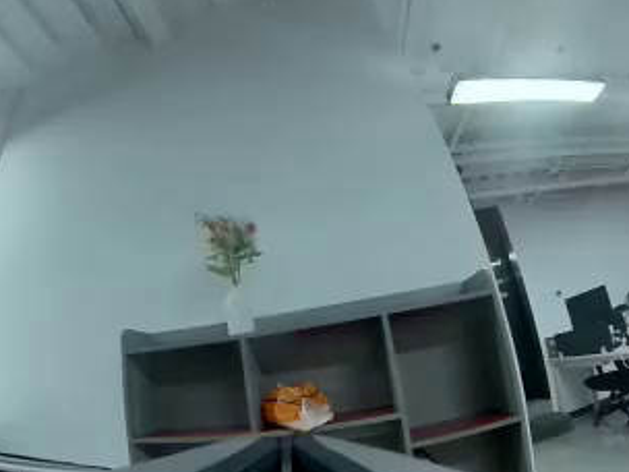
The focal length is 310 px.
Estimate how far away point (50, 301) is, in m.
0.951
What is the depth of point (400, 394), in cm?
60.3
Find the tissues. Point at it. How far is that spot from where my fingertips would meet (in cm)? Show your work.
Where the fingertips would meet: at (272, 430), depth ≈ 10.7 cm
Tissues: at (294, 406), depth ≈ 61.8 cm
Forward = object depth − fingertip depth = 61.8 − 10.7 = 51.1 cm
Right of the fingertips ≈ 1.3 cm
Down from the fingertips ≈ 20.0 cm
Straight-line distance = √(forward² + right² + down²) = √(51.1² + 1.3² + 20.0²) = 54.9 cm
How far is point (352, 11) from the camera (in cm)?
113.1
